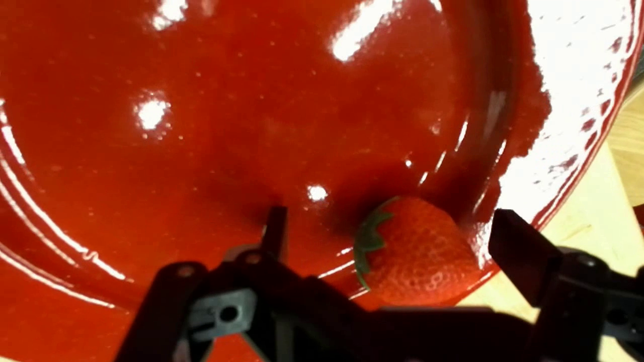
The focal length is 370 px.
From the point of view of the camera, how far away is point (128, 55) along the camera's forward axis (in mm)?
112

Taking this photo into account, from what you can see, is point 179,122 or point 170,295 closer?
point 170,295

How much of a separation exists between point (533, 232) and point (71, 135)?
0.163m

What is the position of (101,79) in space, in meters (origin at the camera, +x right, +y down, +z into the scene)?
(-0.068, -0.031, 0.114)

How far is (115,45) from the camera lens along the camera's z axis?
110mm

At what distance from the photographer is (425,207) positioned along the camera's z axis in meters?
0.153

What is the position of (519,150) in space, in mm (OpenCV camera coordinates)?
(79, -12, 148)

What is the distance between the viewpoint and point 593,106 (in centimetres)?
13.8

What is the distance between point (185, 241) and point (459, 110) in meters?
0.125

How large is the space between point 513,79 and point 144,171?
138mm

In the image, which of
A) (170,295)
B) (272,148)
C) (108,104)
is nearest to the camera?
(170,295)

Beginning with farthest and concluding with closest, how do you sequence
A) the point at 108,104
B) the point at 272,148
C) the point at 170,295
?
1. the point at 272,148
2. the point at 108,104
3. the point at 170,295

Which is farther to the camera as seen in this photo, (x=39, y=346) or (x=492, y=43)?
(x=39, y=346)

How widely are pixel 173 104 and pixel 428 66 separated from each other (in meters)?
0.090

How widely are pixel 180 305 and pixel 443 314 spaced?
0.214 feet

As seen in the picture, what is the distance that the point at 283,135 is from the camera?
0.452 ft

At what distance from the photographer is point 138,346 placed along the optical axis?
0.079 m

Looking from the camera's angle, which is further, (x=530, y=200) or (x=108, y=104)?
(x=530, y=200)

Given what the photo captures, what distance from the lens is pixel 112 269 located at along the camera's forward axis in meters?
0.157

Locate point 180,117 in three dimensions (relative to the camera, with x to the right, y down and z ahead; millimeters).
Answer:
(-48, -22, 127)

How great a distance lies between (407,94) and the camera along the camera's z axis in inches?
5.44

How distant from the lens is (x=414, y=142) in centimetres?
15.1

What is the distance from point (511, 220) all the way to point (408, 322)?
7.8cm
